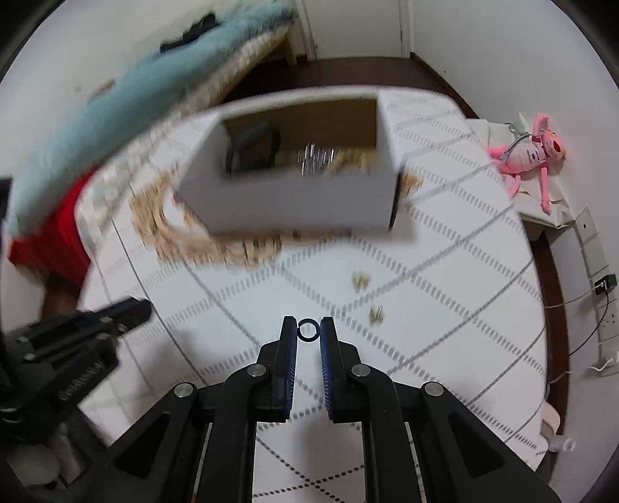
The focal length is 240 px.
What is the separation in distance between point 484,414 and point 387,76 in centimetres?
180.8

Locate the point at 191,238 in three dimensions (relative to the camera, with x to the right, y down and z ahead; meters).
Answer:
(-0.122, -0.026, 0.228)

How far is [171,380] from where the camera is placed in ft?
0.54

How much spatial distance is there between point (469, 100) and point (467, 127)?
1046 mm

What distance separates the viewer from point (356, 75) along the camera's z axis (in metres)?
1.24

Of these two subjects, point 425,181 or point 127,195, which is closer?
point 425,181

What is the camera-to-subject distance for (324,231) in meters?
0.20

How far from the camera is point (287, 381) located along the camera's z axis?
0.230ft

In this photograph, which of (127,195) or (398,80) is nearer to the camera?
(127,195)

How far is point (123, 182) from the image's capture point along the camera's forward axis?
0.35 m

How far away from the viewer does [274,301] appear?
18.1 cm

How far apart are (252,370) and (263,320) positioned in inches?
4.17

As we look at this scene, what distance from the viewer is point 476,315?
0.14m

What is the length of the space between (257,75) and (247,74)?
0.18m

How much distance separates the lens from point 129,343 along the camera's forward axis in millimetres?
186

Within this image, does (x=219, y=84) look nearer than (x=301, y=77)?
Yes

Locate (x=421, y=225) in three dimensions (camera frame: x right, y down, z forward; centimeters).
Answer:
(9.7, -3.2, 18.7)

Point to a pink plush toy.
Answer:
[530, 155]
